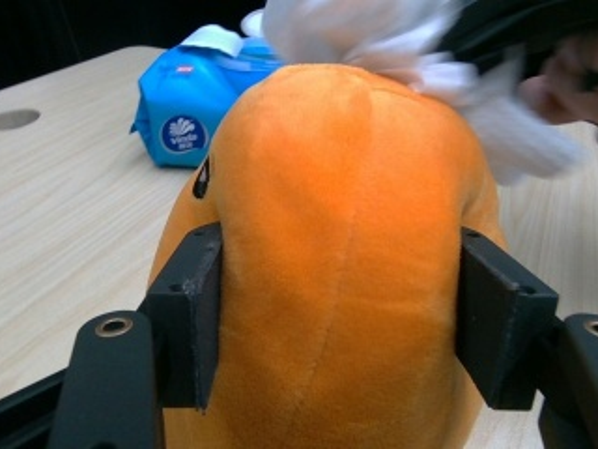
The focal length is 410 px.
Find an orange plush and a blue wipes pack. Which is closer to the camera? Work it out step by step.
Orange plush: pixel (352, 180), depth ≈ 8.1 cm
Blue wipes pack: pixel (195, 81), depth ≈ 28.5 cm
Comparison: 8.1 < 28.5
Closer to the camera: orange plush
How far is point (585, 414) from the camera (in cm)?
5.5
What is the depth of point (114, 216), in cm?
27.2
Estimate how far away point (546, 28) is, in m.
0.12
